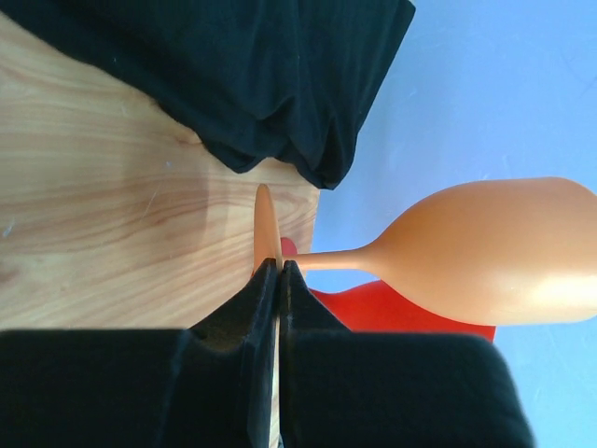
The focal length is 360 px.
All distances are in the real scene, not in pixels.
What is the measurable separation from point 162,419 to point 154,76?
136 mm

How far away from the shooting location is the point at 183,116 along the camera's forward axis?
0.158m

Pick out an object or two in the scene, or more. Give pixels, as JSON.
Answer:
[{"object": "orange glass", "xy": [493, 252]}]

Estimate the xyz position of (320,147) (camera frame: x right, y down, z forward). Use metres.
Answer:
(0.017, -0.049, 0.244)

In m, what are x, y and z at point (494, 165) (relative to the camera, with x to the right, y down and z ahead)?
(0.181, -0.051, 0.328)

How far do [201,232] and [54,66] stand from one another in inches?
4.46

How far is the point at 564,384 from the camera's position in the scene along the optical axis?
13.11 inches

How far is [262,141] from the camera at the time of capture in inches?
8.18

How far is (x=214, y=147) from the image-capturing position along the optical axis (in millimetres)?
203

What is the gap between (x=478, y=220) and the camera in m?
0.165

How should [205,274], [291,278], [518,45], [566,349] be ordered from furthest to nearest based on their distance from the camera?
1. [566,349]
2. [518,45]
3. [205,274]
4. [291,278]

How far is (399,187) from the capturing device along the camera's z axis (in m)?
0.372

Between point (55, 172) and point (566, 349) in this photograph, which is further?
point (566, 349)

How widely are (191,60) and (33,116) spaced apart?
0.195 feet

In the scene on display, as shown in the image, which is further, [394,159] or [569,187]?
[394,159]

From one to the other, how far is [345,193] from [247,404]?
35.1 cm

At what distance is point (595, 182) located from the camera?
0.968 feet

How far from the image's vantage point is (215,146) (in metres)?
0.201
